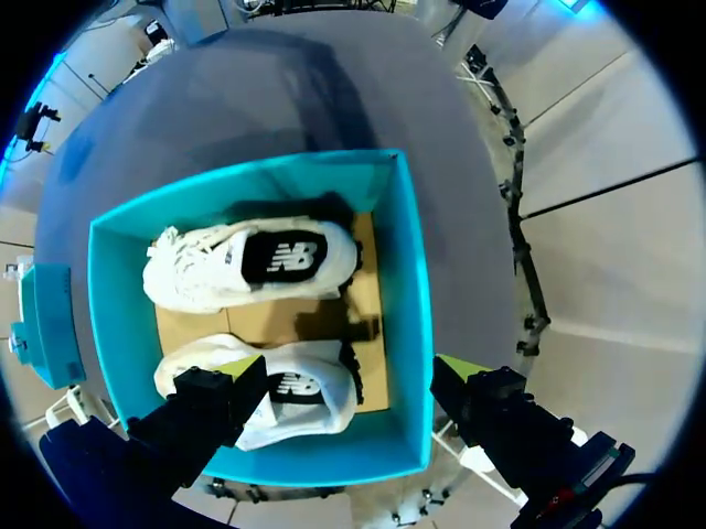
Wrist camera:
Checking: how far is the spot at [188, 191] from the spot at [357, 148]? Report lengths in inches. Leave out the unit.
9.6
depth of the spot at [543, 226] relative to the spot at [253, 295], how much more
Report lengths in inches. Leave out the unit.
26.6
Tell me the distance between the camera and the spot at [425, 357]. Report lengths in inches. Leave out the unit.
6.5
Find the distance between the spot at [319, 461] and the camera. Report lengths in inches. Leave out the unit.
7.3
Determine whether the spot at [394, 217] is located at a distance greater than 16 inches from the camera.
No.
What distance separates the spot at [188, 191] from the camera? Report lengths in inches. Leave out the unit.
6.6
How far into the scene is the spot at [357, 148], counting from the camera? Report lengths in inches. Leave out the unit.
12.4
